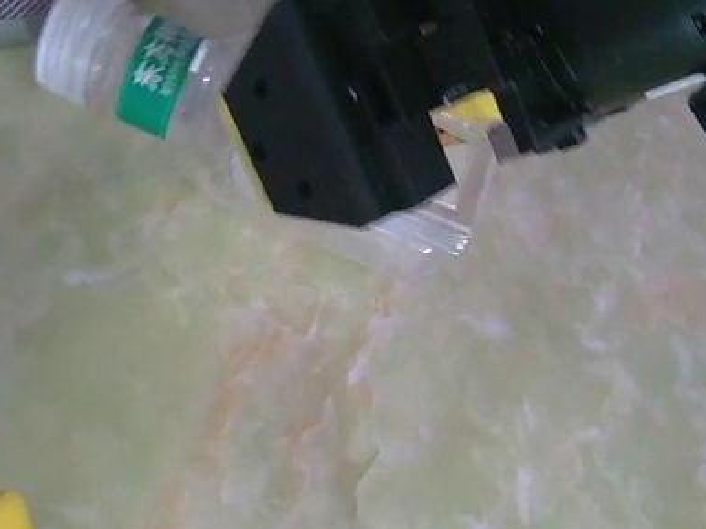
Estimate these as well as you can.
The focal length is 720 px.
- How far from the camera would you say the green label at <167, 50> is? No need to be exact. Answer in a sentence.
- That's 0.24 m.
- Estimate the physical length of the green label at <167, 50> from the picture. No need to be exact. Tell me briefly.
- Approximately 0.04 m.
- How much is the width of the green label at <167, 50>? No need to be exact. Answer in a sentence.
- It measures about 0.02 m.
